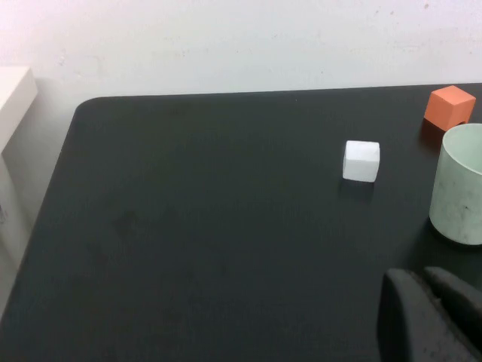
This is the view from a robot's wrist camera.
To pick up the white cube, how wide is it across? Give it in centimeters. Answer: approx. 3.4cm
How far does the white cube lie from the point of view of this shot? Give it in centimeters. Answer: approx. 46.3cm
